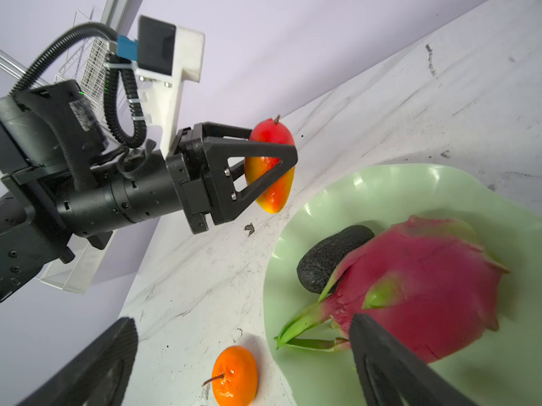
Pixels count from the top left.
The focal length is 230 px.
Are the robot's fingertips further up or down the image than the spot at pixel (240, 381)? up
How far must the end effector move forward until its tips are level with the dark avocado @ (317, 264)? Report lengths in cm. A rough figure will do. 12 centimetres
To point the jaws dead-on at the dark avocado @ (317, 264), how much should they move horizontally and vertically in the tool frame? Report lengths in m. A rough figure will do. right by 0.08 metres, then down by 0.08 metres
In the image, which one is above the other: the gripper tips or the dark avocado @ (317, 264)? the dark avocado @ (317, 264)
